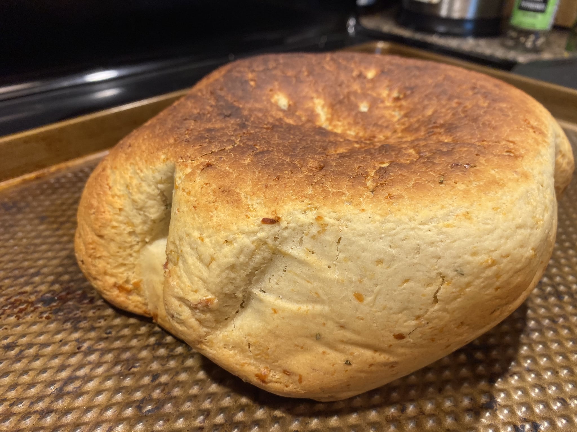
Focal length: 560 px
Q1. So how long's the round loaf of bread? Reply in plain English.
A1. In real life, the round loaf of bread is about 19.5 centimetres long.

